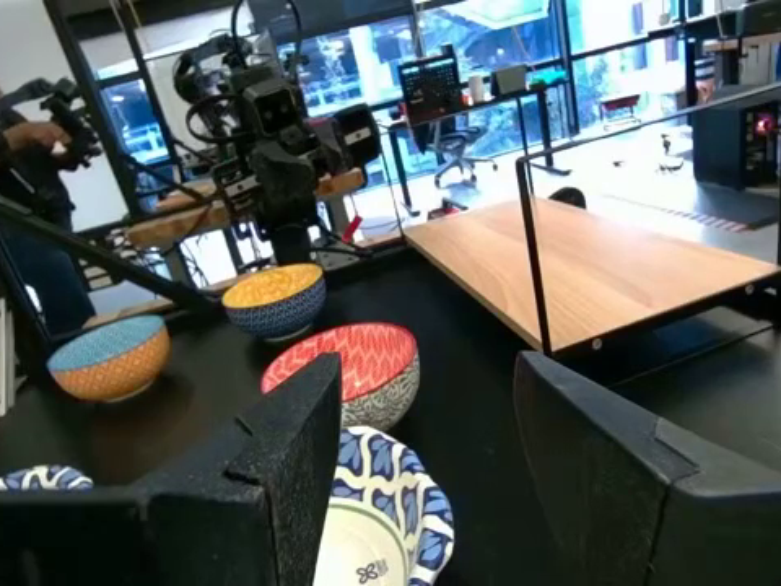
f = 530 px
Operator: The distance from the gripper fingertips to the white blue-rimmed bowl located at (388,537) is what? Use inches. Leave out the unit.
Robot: 8.8
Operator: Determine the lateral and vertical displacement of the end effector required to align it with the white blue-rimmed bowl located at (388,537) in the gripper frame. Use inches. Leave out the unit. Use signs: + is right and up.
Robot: [-0.5, -7.0]
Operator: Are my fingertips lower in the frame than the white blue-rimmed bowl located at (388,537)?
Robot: no
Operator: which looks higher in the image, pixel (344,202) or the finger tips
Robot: pixel (344,202)
